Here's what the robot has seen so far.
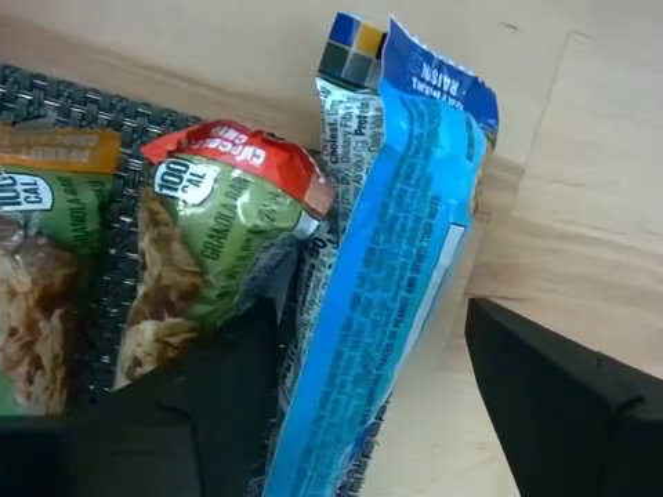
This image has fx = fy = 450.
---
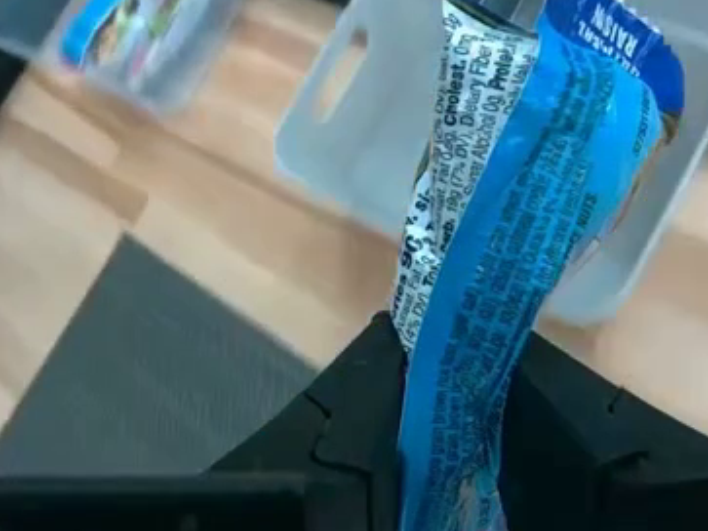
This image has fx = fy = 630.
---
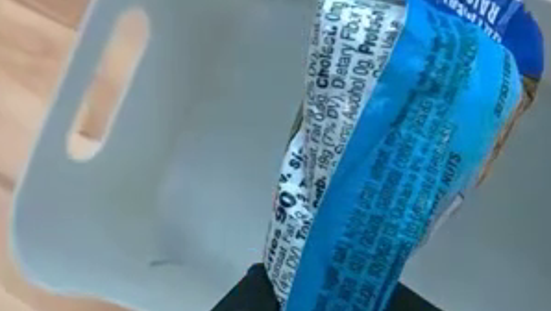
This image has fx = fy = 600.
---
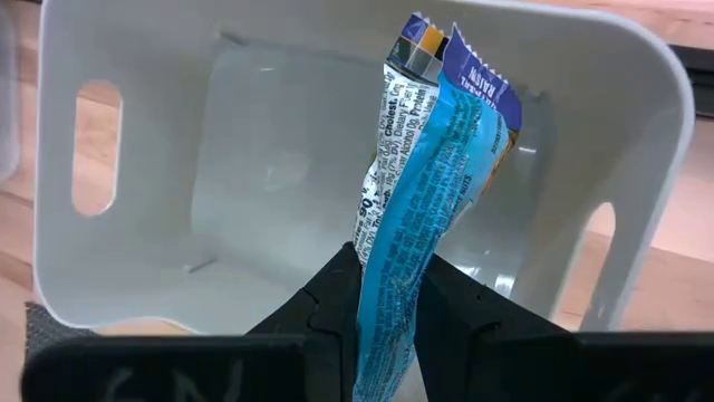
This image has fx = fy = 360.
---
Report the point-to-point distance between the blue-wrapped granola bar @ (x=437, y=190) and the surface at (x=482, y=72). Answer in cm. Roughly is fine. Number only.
3
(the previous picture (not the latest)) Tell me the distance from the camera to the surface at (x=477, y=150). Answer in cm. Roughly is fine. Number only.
8
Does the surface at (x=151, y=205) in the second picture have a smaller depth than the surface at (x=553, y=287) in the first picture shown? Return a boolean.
false
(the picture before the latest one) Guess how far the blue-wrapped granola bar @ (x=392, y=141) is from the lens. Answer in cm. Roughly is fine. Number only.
8
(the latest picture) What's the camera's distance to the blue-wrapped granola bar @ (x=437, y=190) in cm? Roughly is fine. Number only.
8
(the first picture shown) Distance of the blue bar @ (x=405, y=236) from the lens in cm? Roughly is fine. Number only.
8
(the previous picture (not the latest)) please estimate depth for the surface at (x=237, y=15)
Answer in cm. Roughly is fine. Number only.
25
